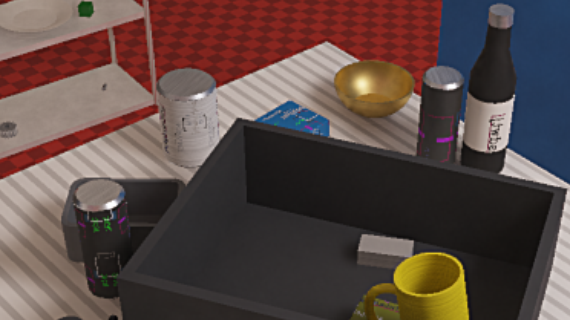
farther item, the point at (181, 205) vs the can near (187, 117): can near (187, 117)
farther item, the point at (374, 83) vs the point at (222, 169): point at (374, 83)
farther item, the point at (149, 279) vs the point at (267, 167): point at (267, 167)
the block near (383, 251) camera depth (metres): 1.23
